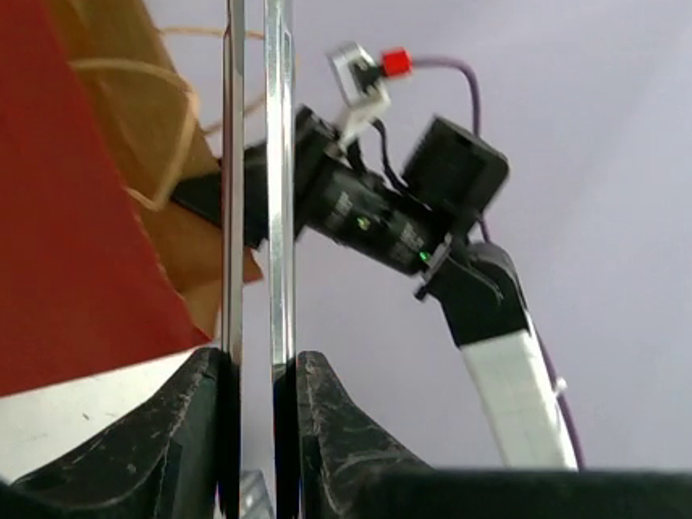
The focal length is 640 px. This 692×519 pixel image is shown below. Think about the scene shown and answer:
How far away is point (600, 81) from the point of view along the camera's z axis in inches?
31.39

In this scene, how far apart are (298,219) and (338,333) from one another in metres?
0.456

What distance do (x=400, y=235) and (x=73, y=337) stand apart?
252 millimetres

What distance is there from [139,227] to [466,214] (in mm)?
249

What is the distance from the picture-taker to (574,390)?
2.762 ft

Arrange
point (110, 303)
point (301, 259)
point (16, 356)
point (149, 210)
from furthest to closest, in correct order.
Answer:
point (301, 259)
point (149, 210)
point (16, 356)
point (110, 303)

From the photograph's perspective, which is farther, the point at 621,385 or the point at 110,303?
the point at 621,385

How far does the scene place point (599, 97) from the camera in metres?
0.800

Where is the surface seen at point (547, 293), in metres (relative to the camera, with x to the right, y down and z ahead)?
(0.255, 0.044, 0.837)

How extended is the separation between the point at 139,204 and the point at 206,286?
8.9 cm

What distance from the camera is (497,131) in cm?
83.2

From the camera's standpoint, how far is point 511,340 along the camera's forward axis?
1.627 feet

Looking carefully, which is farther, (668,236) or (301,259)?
(301,259)

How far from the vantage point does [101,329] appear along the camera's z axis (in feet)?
1.340

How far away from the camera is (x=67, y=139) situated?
0.346 metres

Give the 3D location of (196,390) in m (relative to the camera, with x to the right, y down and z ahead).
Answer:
(-0.027, 0.023, 0.110)

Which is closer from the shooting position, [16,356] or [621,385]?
[16,356]

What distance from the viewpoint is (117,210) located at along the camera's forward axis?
36.1 cm

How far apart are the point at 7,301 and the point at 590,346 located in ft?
2.258

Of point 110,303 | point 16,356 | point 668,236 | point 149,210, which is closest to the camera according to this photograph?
point 110,303

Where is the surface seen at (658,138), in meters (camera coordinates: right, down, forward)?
(0.364, -0.141, 0.785)

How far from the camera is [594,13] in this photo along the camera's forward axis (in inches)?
31.18

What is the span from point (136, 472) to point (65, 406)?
611 mm
